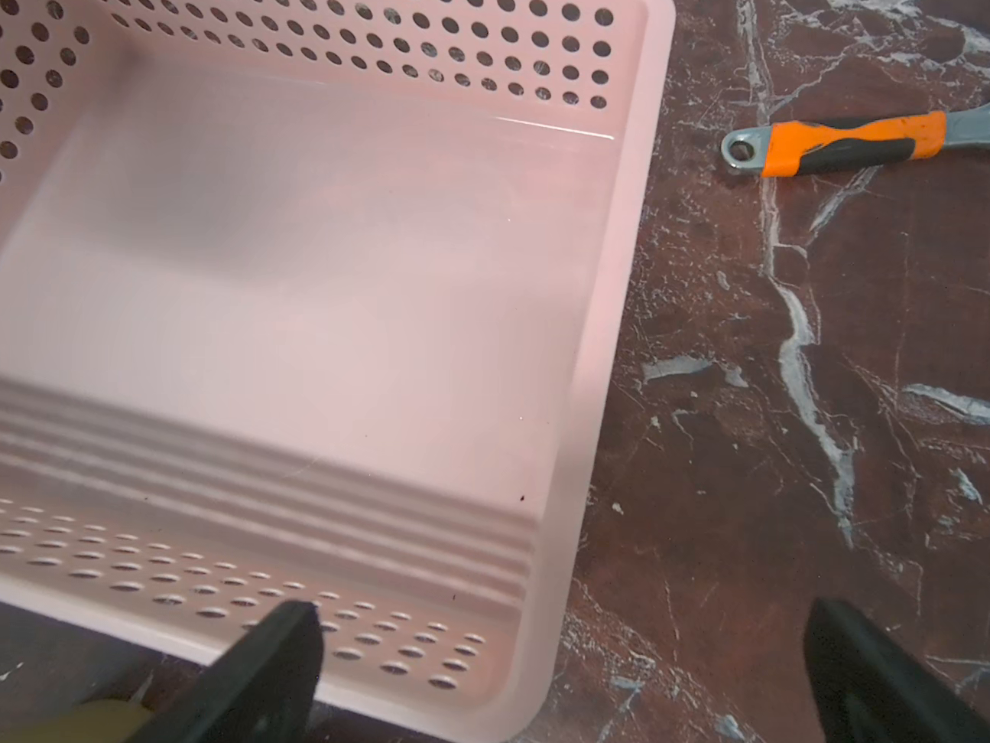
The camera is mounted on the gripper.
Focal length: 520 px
sideways move to the orange-handled wrench at pixel (902, 138): Right by 0.176 m.
TCP vertical move in camera frame for the orange-handled wrench at pixel (902, 138): Up.
